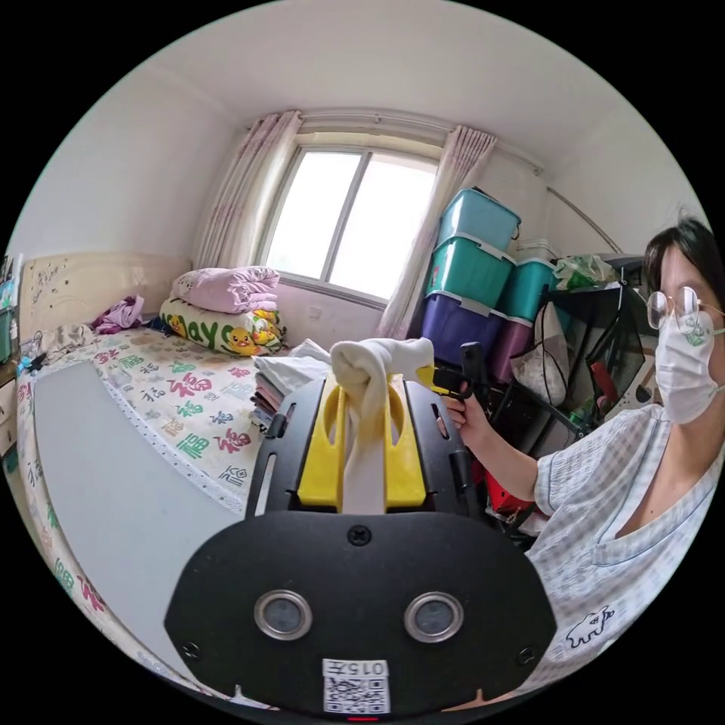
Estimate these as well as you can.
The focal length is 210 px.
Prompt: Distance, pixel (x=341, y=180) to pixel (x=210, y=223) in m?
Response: ~1.29 m

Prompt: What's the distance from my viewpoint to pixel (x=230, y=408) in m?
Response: ~0.75 m

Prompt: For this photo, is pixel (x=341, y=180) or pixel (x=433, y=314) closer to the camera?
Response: Pixel (x=433, y=314)

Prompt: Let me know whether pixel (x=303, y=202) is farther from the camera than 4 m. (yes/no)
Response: No

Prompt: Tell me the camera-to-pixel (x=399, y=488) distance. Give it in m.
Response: ~0.06 m

